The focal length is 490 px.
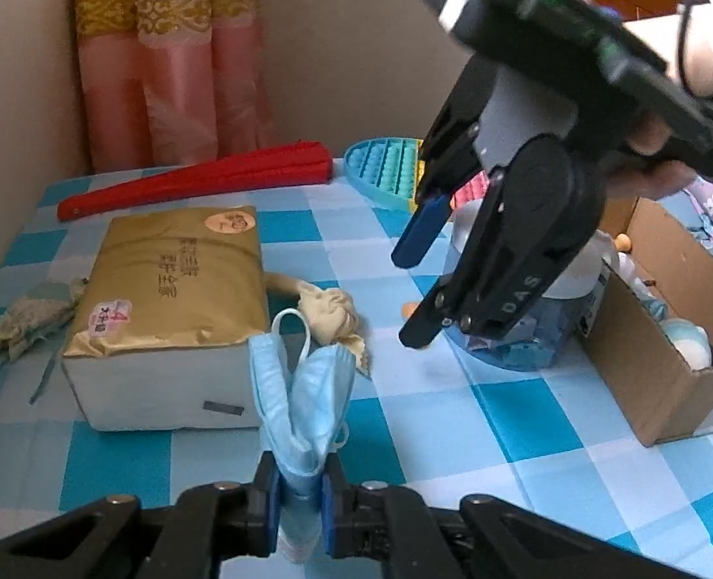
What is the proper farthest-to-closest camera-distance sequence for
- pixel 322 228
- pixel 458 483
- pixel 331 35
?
1. pixel 331 35
2. pixel 322 228
3. pixel 458 483

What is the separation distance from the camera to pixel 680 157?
6.90 inches

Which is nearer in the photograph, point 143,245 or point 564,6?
point 564,6

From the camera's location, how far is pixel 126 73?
539 millimetres

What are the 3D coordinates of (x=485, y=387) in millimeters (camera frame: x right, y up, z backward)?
(77, -56, -277)

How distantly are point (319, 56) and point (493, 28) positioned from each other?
42.70 inches

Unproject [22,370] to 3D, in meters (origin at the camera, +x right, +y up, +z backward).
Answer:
(-0.203, -0.045, -0.243)

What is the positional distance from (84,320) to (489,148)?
0.198m

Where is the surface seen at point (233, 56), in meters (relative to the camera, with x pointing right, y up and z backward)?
(-0.158, 0.325, -0.599)

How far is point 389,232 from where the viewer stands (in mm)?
416

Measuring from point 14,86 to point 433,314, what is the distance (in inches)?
16.87

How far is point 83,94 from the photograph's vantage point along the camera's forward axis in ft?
1.865

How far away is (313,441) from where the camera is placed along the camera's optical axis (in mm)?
138

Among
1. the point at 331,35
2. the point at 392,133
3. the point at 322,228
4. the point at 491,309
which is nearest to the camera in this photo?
the point at 491,309

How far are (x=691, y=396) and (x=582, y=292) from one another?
90 millimetres

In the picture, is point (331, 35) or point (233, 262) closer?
point (233, 262)

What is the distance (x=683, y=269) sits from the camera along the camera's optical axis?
35.3 centimetres

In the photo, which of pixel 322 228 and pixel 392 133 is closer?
pixel 322 228

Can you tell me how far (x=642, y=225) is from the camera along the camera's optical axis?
40.8 cm

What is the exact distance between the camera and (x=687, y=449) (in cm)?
24.8

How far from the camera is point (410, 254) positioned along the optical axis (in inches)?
11.04

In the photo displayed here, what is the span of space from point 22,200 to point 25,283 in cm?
12.8

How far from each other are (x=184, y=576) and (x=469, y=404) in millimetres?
225
